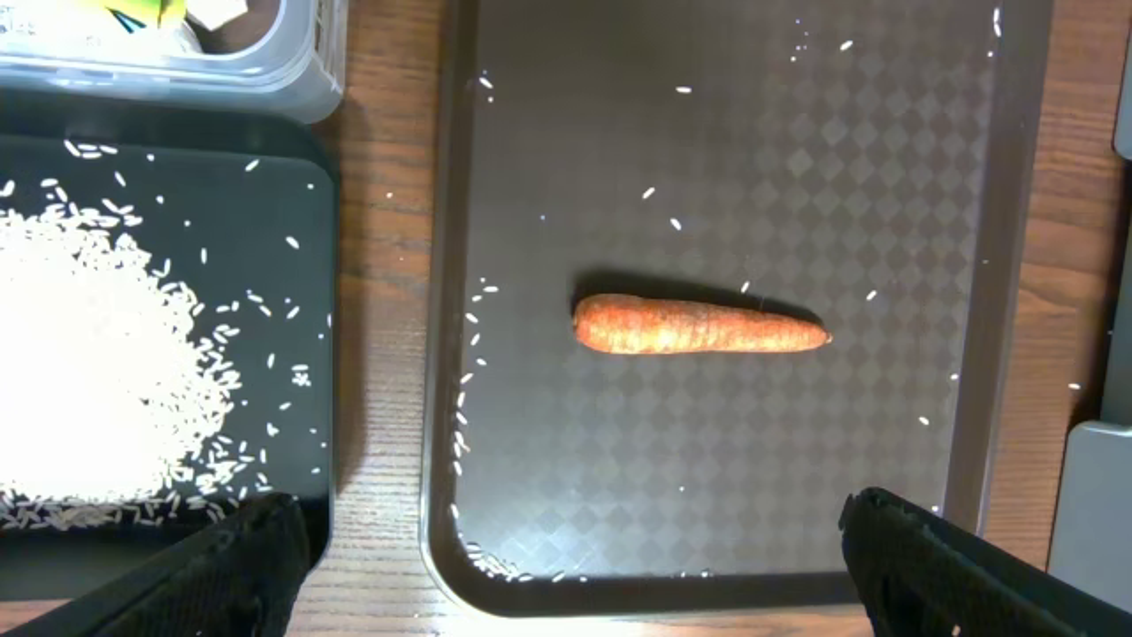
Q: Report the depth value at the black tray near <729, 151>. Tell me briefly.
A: It's roughly 28.2 centimetres from the lens.
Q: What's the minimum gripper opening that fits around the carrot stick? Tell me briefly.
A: 2.3 centimetres wide.
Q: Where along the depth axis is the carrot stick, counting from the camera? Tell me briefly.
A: 26.2 centimetres.
